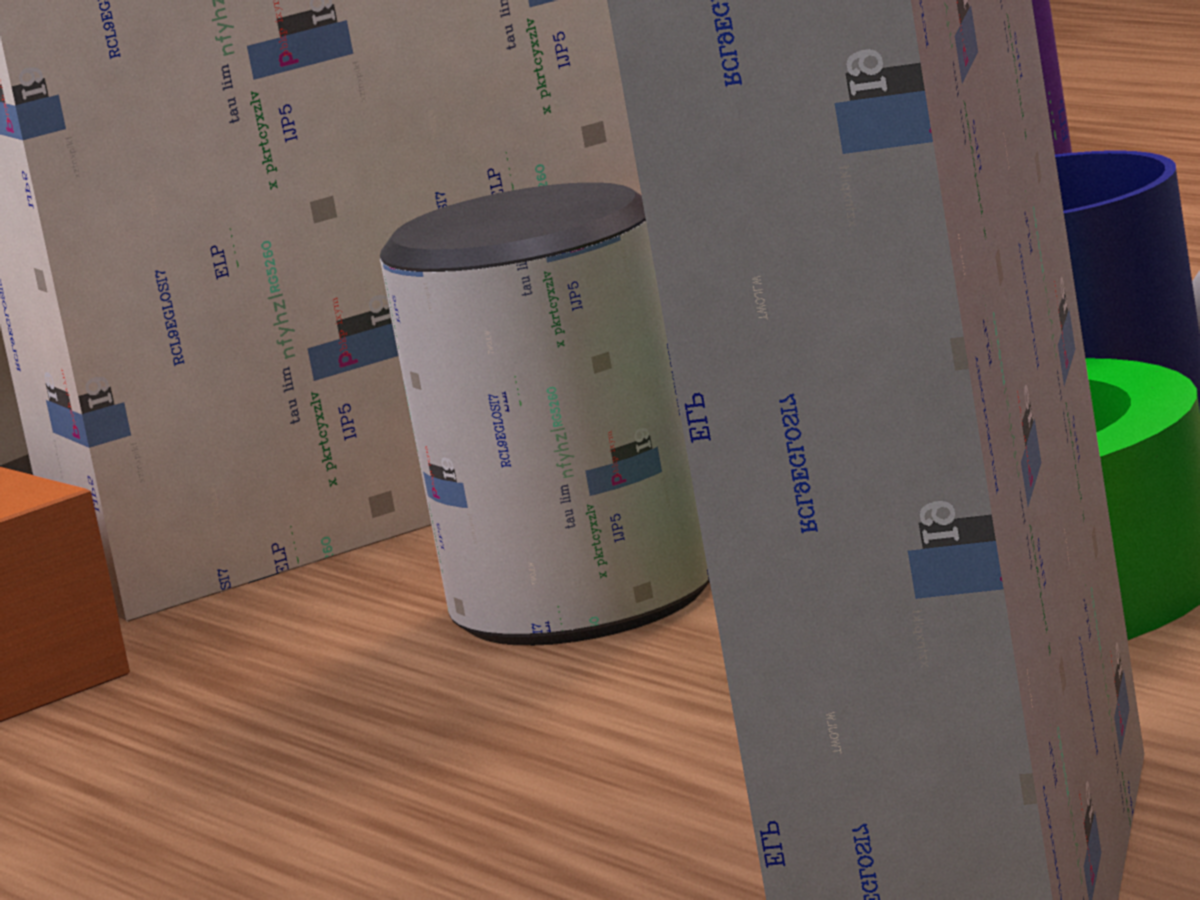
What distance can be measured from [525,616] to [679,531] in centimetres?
4.7

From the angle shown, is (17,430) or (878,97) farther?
(17,430)

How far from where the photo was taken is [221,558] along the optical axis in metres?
1.224

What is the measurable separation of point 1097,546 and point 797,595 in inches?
6.30

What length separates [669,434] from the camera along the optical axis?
3.678ft

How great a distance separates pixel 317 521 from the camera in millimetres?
1237

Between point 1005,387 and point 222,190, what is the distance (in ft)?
1.462

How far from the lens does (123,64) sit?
1.187 metres

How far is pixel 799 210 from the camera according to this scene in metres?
0.758

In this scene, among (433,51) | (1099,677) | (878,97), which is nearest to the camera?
(878,97)

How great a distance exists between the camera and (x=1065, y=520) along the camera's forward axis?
873 mm

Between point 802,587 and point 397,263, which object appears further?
point 397,263

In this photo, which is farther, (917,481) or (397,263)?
(397,263)

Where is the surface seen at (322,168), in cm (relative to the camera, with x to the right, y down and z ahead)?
(-8.0, -8.1, 122.0)

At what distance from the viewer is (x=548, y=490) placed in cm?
110.7

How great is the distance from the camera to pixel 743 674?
2.580 ft

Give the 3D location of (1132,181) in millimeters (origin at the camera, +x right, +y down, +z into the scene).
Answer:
(150, -75, 1187)

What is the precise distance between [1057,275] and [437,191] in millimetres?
363

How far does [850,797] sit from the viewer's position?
0.790m

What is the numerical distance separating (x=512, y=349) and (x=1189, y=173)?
49.5 cm

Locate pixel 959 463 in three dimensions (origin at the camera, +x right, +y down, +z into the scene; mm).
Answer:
(65, 2, 767)

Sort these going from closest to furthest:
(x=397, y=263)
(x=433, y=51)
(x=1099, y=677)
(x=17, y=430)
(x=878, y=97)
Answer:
(x=878, y=97) → (x=1099, y=677) → (x=397, y=263) → (x=433, y=51) → (x=17, y=430)

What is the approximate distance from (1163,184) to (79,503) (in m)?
0.307
